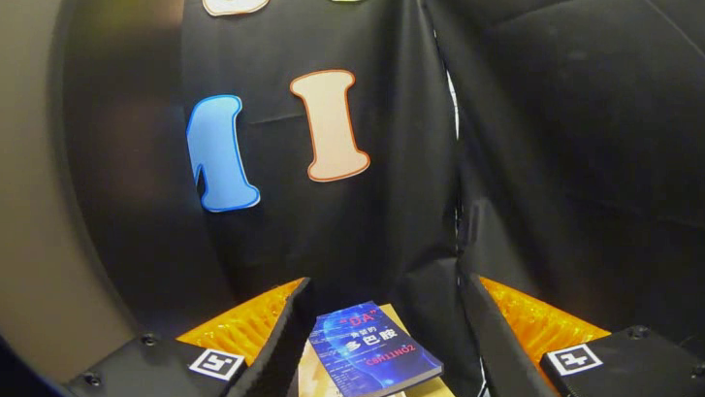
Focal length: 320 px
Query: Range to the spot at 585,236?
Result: about 17.0 inches
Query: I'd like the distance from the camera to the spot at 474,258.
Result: about 30.5 inches
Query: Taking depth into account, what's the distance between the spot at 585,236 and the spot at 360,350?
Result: about 17.9 inches
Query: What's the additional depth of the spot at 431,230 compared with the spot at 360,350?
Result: about 13.3 inches
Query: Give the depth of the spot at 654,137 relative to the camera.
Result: about 9.9 inches
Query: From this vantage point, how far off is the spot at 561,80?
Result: about 14.8 inches
